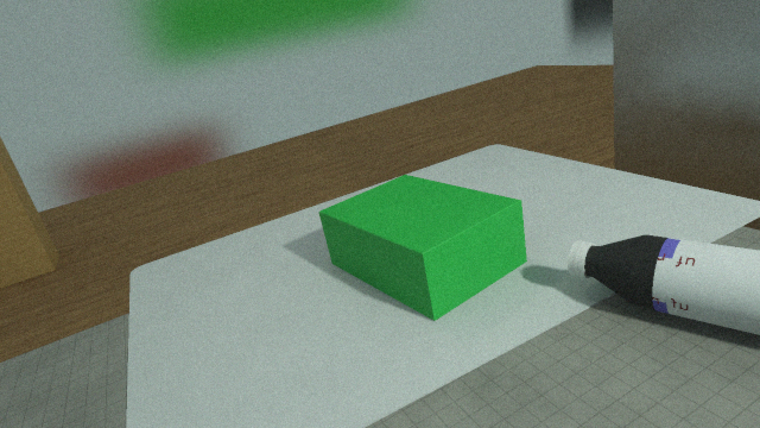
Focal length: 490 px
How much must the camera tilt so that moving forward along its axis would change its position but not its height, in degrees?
22°

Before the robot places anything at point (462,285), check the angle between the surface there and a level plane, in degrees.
90°

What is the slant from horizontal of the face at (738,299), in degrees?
73°

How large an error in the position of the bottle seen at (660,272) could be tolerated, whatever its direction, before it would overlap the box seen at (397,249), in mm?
57 millimetres

